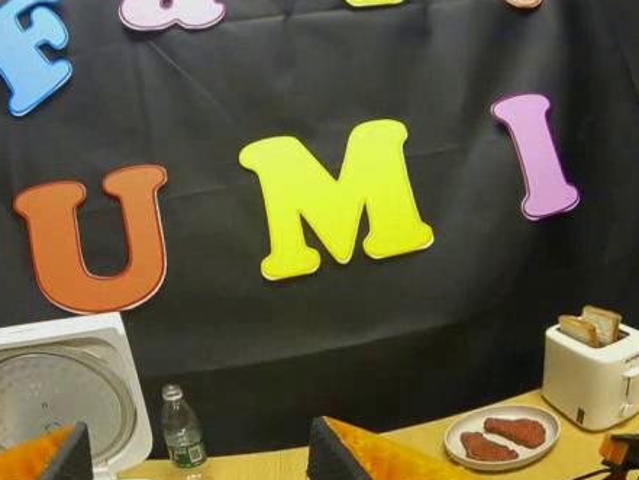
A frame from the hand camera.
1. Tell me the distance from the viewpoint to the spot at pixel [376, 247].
That's 0.847 m.
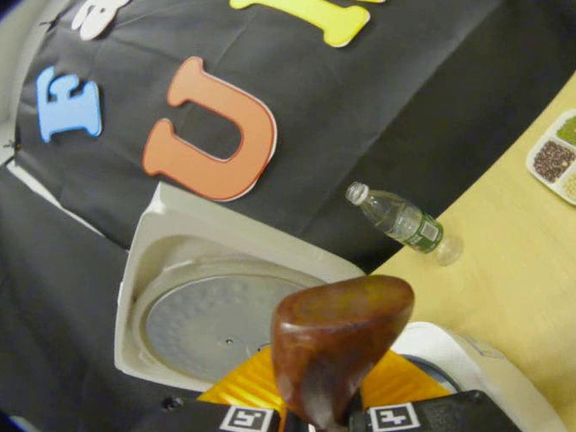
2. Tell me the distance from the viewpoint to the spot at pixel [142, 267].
That's 0.160 m.
